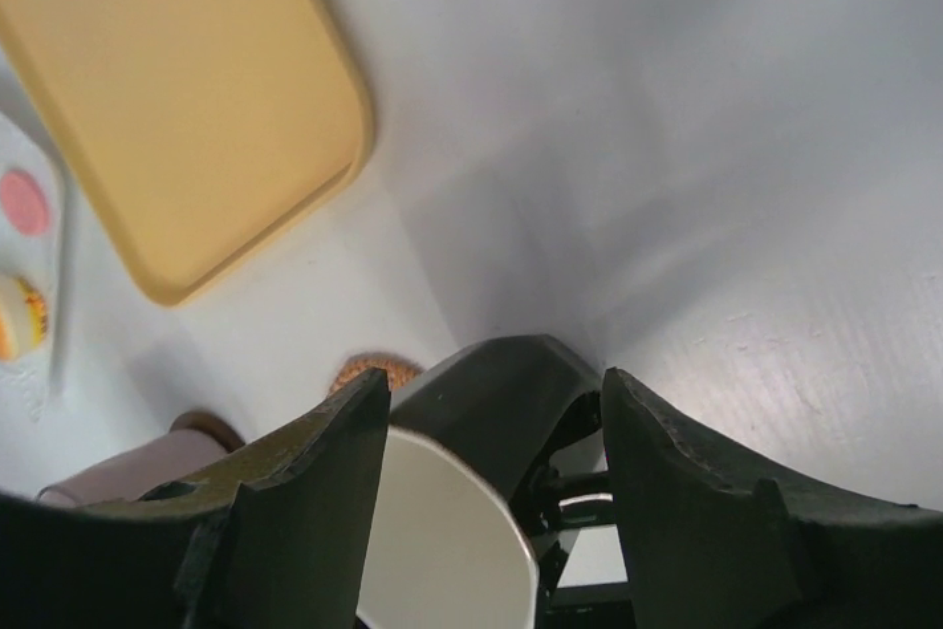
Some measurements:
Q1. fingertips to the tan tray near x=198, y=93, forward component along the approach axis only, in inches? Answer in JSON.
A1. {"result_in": 7.6}

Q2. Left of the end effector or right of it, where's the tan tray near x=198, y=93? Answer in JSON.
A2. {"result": "left"}

